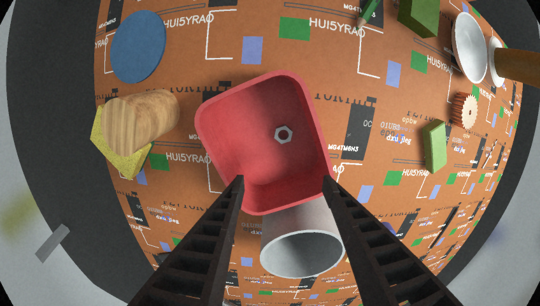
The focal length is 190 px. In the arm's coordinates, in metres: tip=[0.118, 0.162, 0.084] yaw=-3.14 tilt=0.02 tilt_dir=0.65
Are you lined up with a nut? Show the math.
Nut: at (283, 138)
Spot straight below the gripper: (280, 147)
Error right in the picture ≈ 0.002 m
Error up in the picture ≈ 0.011 m
Picture right, in the arm's axes = (cos(yaw), sin(yaw)) = (cos(-3.14), sin(-3.14)) = (-1.000, -0.002)
Picture up, in the arm's axes = (-sin(yaw), cos(yaw)) = (0.002, -1.000)
Move = error right · picture right + error up · picture up = 0.002 · (-1.000, -0.002) + 0.011 · (0.002, -1.000) = (-0.002, -0.011) m
Goal = tip + move = (0.118, 0.162) + (-0.002, -0.011) = (0.116, 0.151) m
Distance to move = √((-0.002)² + (-0.011)²) = 0.011 m
Lined up (within 0.02 m)? 0.011 < 0.02, so yes
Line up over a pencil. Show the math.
Pencil: at (444, 229)
Spot straight below the gripper: (280, 147)
Error right in the picture ≈ 0.372 m
Error up in the picture ≈ -0.178 m
Picture right, in the arm's axes = (cos(yaw), sin(yaw)) = (cos(-3.14), sin(-3.14)) = (-1.000, -0.002)
Picture up, in the arm's axes = (-sin(yaw), cos(yaw)) = (0.002, -1.000)
Move = error right · picture right + error up · picture up = 0.372 · (-1.000, -0.002) + (-0.178) · (0.002, -1.000) = (-0.372, 0.177) m
Goal = tip + move = (0.118, 0.162) + (-0.372, 0.177) = (-0.254, 0.339) m
Distance to move = √((-0.372)² + 0.177²) = 0.412 m
Lined up before the move (within 0.02 m)? 0.412 ≥ 0.02, so no
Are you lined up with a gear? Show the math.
Gear: at (463, 110)
Spot straight below the gripper: (280, 147)
Error right in the picture ≈ 0.243 m
Error up in the picture ≈ 0.067 m
Picture right, in the arm's axes = (cos(yaw), sin(yaw)) = (cos(-3.14), sin(-3.14)) = (-1.000, -0.002)
Picture up, in the arm's axes = (-sin(yaw), cos(yaw)) = (0.002, -1.000)
Move = error right · picture right + error up · picture up = 0.243 · (-1.000, -0.002) + 0.067 · (0.002, -1.000) = (-0.243, -0.067) m
Goal = tip + move = (0.118, 0.162) + (-0.243, -0.067) = (-0.125, 0.095) m
Distance to move = √((-0.243)² + (-0.067)²) = 0.252 m
Lined up (within 0.02 m)? 0.252 ≥ 0.02, so no
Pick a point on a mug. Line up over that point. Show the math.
Mug: at (302, 247)
Spot straight below the gripper: (280, 147)
Error right in the picture ≈ 0.032 m
Error up in the picture ≈ -0.121 m
Picture right, in the arm's axes = (cos(yaw), sin(yaw)) = (cos(-3.14), sin(-3.14)) = (-1.000, -0.002)
Picture up, in the arm's axes = (-sin(yaw), cos(yaw)) = (0.002, -1.000)
Move = error right · picture right + error up · picture up = 0.032 · (-1.000, -0.002) + (-0.121) · (0.002, -1.000) = (-0.032, 0.121) m
Goal = tip + move = (0.118, 0.162) + (-0.032, 0.121) = (0.086, 0.283) m
Distance to move = √((-0.032)² + 0.121²) = 0.125 m
Lined up before the move (within 0.02 m)? 0.125 ≥ 0.02, so no
